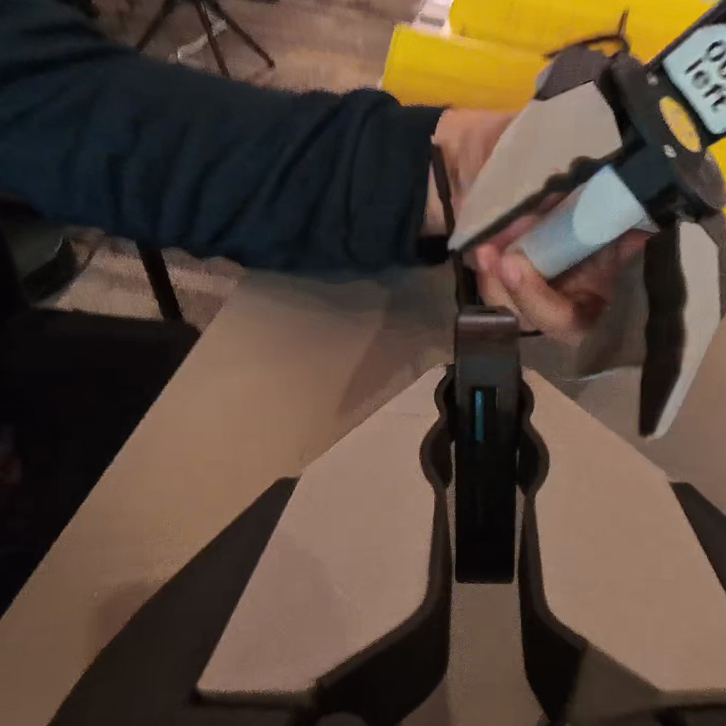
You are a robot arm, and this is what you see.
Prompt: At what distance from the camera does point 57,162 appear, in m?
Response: 0.375 m

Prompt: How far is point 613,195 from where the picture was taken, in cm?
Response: 21.3 cm

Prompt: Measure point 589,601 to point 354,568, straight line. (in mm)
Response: 32 mm

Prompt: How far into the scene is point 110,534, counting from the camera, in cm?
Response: 25.3 cm

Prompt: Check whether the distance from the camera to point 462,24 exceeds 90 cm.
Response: no

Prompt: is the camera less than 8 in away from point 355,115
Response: no

